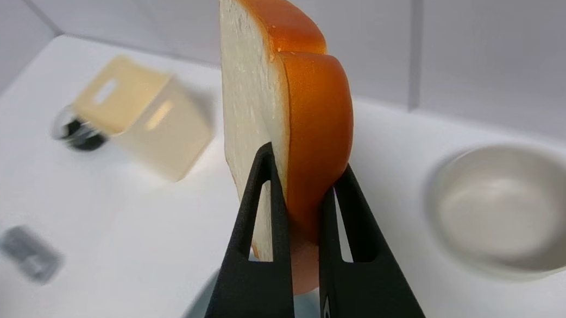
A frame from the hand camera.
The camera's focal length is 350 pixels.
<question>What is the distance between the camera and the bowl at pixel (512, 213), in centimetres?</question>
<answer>around 34.3 centimetres</answer>
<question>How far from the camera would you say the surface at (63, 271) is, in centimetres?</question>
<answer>around 43.8 centimetres</answer>
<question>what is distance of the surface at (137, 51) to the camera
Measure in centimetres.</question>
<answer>around 67.3 centimetres</answer>
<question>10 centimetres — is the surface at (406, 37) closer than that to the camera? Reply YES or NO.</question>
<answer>NO</answer>
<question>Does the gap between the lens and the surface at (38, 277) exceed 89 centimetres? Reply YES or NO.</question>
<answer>NO</answer>
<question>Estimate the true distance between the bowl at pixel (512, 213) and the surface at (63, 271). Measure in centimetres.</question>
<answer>around 52.0 centimetres</answer>
